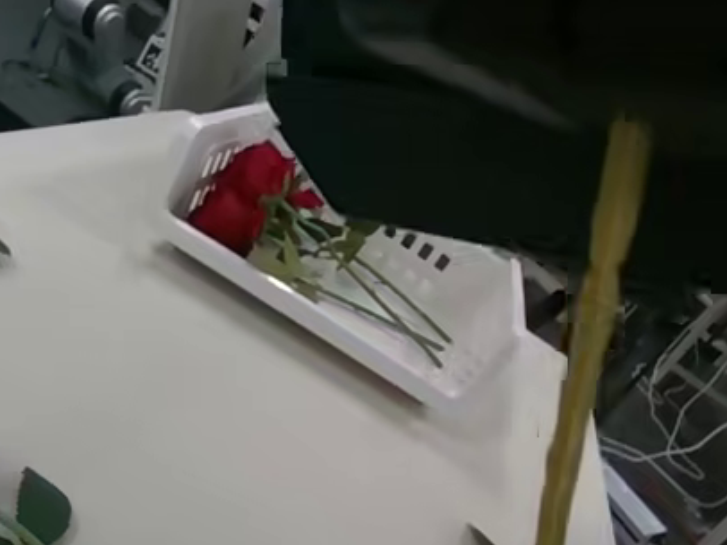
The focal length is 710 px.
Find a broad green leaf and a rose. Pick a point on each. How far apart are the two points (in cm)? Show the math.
Broad green leaf: pixel (43, 508), depth ≈ 36.3 cm
Rose: pixel (237, 205), depth ≈ 68.7 cm
Difference across the image ≈ 22.9 cm
Depth difference = 68.7 - 36.3 = 32.4 cm
Total distance = √(difference across the image² + depth difference²) = √(22.9² + 32.4²) = 39.7 cm
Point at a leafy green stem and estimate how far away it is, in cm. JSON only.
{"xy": [27, 540], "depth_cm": 32.9}
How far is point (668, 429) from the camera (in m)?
3.52
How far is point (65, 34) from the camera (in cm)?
201.5
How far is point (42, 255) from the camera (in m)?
0.55
